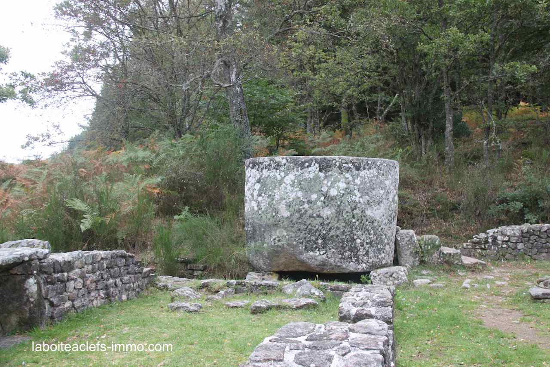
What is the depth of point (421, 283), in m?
7.07
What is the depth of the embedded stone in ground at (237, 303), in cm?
573.4
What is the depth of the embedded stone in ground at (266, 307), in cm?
546.1
